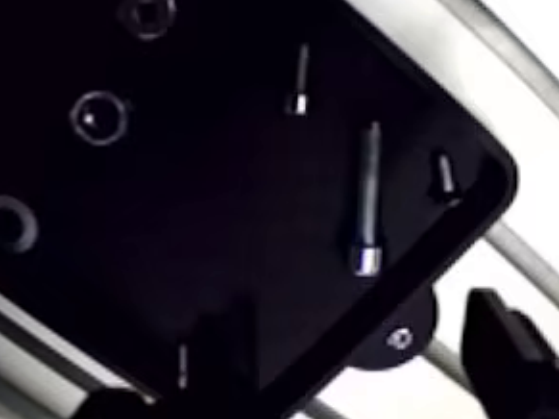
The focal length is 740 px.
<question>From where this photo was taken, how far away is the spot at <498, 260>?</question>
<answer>About 0.263 m</answer>
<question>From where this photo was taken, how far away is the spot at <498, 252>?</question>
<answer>About 0.262 m</answer>
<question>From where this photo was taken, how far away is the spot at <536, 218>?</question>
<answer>About 0.256 m</answer>
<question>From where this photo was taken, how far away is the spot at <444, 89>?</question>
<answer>About 0.235 m</answer>
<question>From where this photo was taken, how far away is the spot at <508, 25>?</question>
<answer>About 0.231 m</answer>
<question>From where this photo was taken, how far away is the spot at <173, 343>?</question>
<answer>About 0.267 m</answer>
